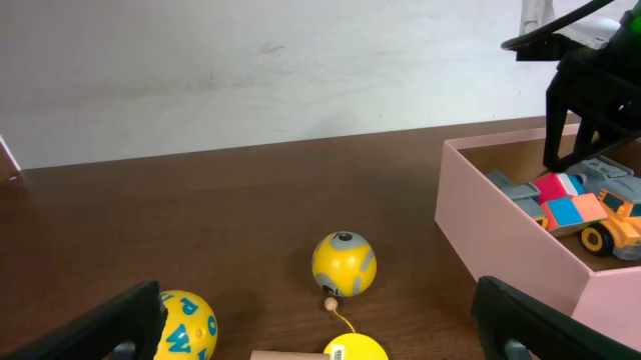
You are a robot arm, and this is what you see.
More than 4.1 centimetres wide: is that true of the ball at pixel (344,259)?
Yes
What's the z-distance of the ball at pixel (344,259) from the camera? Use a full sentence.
The camera is separated from the ball at pixel (344,259) by 27.0 centimetres.
